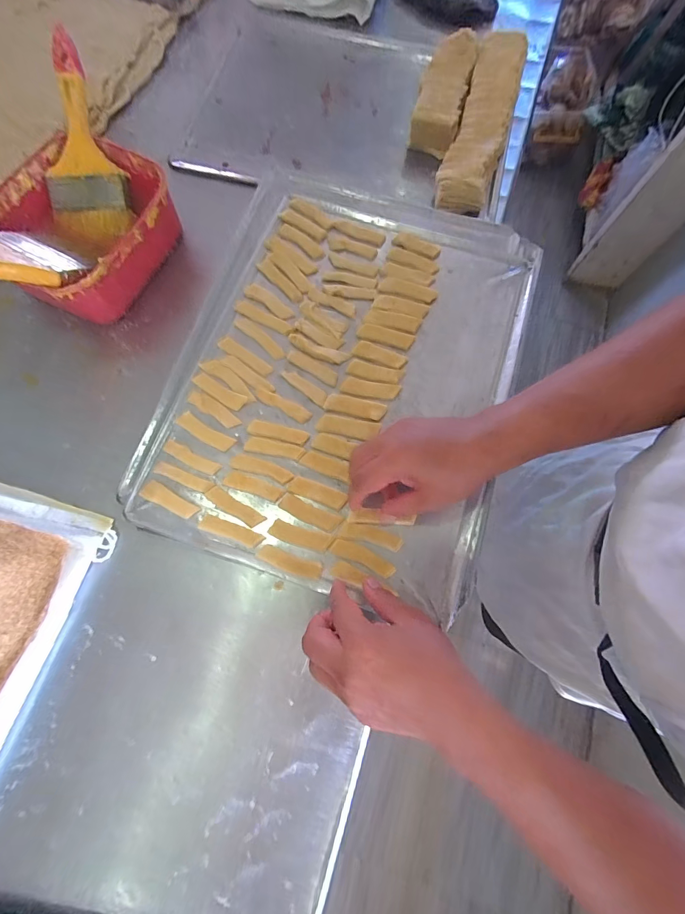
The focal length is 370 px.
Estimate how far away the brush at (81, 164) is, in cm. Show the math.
Edges: (62, 27), (98, 256)
Physical size across the view: about 26.7 cm
Apparent size = sqrt((98 - 62)^2 + (256 - 27)^2) = 232 px
Depth = focal length * physical size / apparent size = 370 * 26.7 / 232 = 42.6 cm
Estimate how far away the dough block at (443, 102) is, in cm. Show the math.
Edges: (462, 28), (427, 155)
Physical size across the view: about 18.7 cm
Apparent size = sqrt((462 - 427)^2 + (155 - 28)^2) = 132 px
Depth = focal length * physical size / apparent size = 370 * 18.7 / 132 = 52.4 cm
